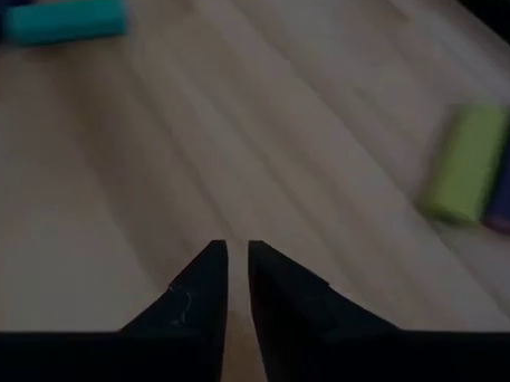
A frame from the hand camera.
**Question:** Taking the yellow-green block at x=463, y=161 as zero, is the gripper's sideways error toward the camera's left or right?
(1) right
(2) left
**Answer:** (2) left

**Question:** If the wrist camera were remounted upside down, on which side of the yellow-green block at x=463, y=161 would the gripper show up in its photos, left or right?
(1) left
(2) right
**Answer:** (2) right

